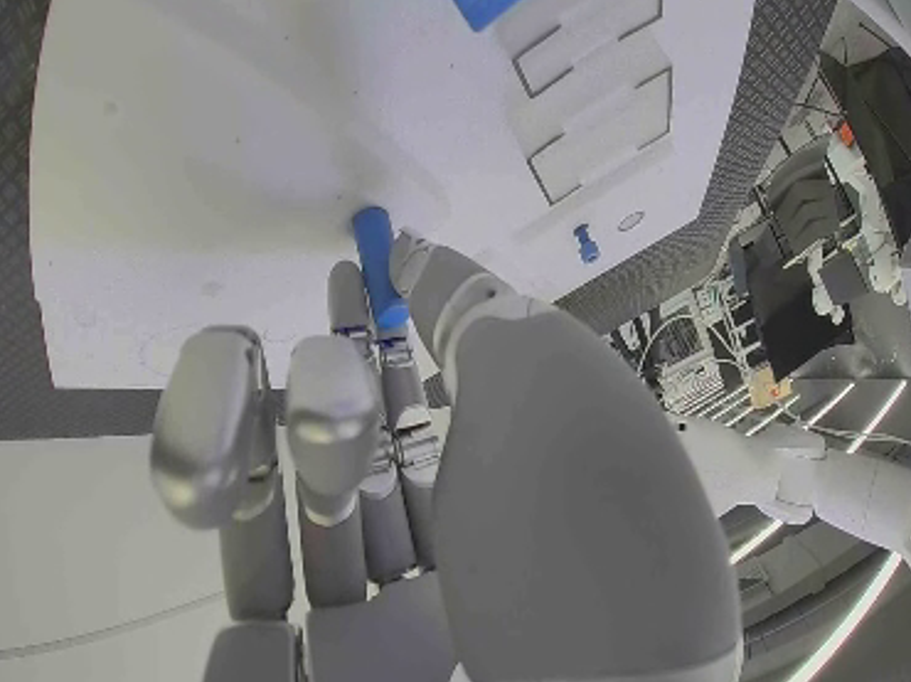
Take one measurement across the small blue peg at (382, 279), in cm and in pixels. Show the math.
True size ≈ 4.8 cm
Endpoints: (367, 207), (393, 329)
Size in pixels = √((393 - 367)² + (329 - 207)²) = 125 px
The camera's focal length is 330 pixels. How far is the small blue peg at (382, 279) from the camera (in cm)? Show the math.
Distance from the camera = focal length × true size / size in pixels = 330 × 4.8 / 125 = 12.7 cm
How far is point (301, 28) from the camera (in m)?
0.07
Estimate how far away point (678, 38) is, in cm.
10.2
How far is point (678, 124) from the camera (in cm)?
15.3
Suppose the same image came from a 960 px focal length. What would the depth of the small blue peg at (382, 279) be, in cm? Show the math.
Distance from the camera = focal length × true size / size in pixels = 960 × 4.8 / 125 = 36.9 cm
